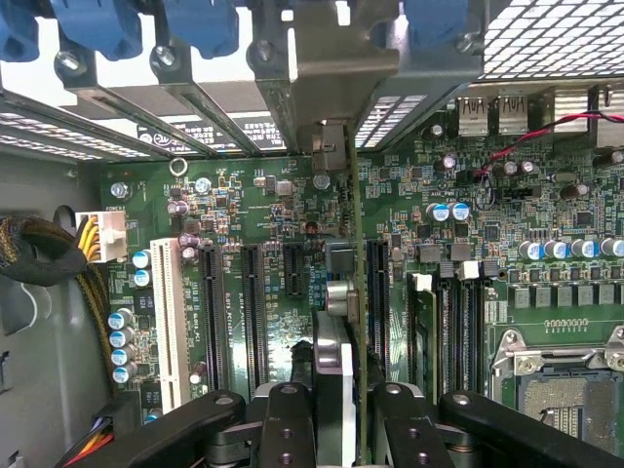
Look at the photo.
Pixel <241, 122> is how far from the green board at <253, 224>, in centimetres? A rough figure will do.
The distance of the green board at <253, 224> from pixel <241, 122> is about 7 centimetres.

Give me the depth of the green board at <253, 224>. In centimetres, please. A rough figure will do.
The green board at <253, 224> lies at roughly 19 centimetres from the camera.

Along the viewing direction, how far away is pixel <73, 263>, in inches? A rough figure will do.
From the viewpoint of this photo, pixel <73, 263> is 6 inches away.

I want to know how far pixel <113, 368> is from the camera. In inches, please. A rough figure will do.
The estimated depth of pixel <113, 368> from the camera is 8 inches.

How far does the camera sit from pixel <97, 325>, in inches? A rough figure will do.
The depth of pixel <97, 325> is 7 inches.

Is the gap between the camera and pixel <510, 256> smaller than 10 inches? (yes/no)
yes

